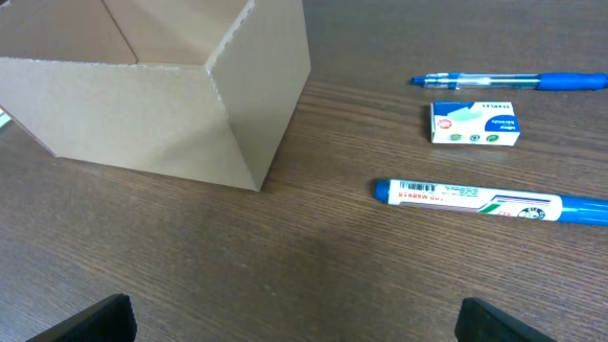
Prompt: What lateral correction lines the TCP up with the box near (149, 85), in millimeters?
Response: Left 74 mm.

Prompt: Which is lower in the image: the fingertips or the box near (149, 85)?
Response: The fingertips.

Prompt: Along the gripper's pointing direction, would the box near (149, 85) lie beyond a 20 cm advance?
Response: No.

